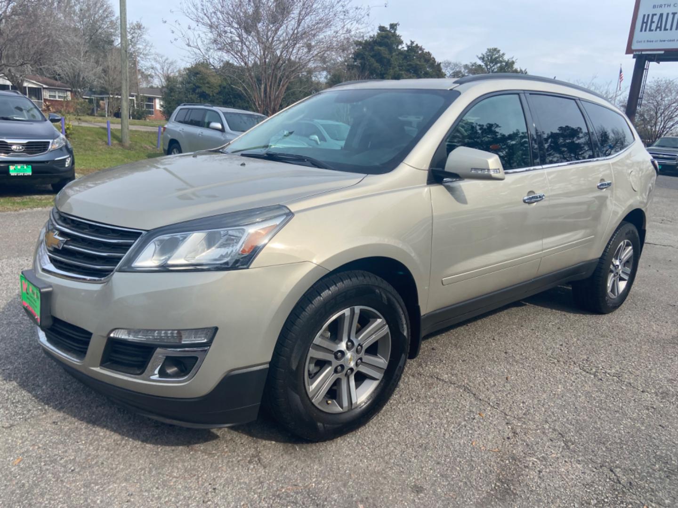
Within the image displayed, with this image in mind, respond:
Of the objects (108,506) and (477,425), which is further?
(477,425)

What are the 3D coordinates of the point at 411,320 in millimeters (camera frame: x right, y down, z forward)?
(407, 375, 3148)

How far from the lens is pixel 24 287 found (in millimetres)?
2807

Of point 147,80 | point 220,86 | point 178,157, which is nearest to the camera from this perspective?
point 178,157

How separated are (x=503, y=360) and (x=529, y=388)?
40 cm

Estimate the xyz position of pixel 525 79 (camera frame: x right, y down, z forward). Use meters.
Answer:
(1.32, -1.24, 3.96)

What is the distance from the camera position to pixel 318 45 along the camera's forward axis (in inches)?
704

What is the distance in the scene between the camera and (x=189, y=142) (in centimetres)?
1323

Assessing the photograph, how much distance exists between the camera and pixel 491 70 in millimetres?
58906

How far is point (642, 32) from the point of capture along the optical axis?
32.8 metres

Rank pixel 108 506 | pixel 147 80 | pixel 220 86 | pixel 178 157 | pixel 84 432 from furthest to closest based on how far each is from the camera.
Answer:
pixel 147 80
pixel 220 86
pixel 178 157
pixel 84 432
pixel 108 506

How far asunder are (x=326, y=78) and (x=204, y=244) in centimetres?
2237

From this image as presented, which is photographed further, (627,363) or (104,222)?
(627,363)

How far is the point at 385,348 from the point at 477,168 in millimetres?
1059

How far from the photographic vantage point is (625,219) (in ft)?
16.1

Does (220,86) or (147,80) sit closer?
(220,86)

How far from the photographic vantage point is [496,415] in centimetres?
309

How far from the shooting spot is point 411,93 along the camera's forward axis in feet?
11.7

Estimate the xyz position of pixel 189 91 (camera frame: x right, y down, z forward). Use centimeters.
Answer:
(-952, -1039, 3559)

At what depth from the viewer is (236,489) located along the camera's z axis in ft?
7.68

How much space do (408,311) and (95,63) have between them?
49305 millimetres

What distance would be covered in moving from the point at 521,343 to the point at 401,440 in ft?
5.62

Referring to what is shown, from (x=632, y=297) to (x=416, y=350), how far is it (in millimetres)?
3313
